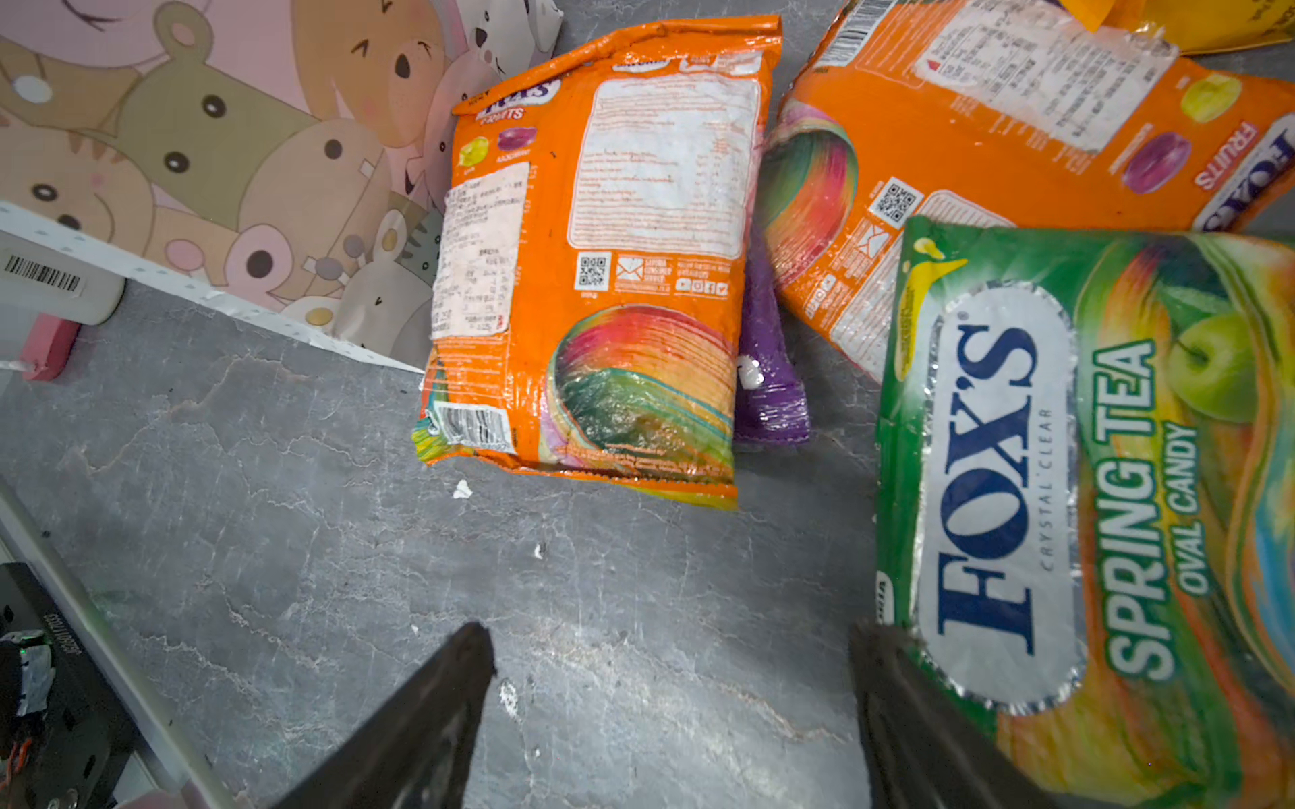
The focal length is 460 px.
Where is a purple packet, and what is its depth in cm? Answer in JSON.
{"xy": [766, 391], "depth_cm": 15.2}
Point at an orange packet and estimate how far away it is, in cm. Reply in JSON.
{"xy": [595, 280], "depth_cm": 15.0}
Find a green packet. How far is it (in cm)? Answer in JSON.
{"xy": [1086, 490], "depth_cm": 11.0}
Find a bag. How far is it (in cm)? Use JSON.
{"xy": [210, 141], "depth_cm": 12.8}
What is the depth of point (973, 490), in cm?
11.8
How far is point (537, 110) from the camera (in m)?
0.172
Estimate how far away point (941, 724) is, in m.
0.066
